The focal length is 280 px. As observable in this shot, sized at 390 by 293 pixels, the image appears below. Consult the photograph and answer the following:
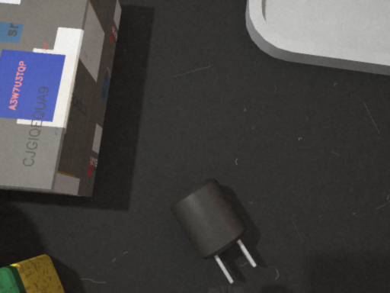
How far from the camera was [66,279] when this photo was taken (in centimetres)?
14.2

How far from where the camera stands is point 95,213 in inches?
5.88

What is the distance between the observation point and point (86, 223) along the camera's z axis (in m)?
0.148

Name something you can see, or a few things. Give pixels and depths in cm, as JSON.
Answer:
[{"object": "box", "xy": [54, 91], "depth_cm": 11.5}]

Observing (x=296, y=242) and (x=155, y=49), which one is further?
(x=155, y=49)

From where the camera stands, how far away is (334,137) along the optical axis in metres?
0.162

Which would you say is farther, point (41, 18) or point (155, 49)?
point (155, 49)

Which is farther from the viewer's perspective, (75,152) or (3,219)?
(3,219)

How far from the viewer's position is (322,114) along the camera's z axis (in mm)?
165

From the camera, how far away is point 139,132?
159mm

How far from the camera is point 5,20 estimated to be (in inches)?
4.78

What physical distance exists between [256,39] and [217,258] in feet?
0.409

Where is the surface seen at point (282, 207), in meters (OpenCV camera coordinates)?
(0.047, 0.033, 0.153)

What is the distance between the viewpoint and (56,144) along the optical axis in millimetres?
111

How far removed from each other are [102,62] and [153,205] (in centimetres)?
8.0

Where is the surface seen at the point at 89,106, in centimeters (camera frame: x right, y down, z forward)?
(-5.1, -1.9, 13.6)

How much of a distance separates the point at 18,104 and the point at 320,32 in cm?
16.7

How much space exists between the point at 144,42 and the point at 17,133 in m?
0.092
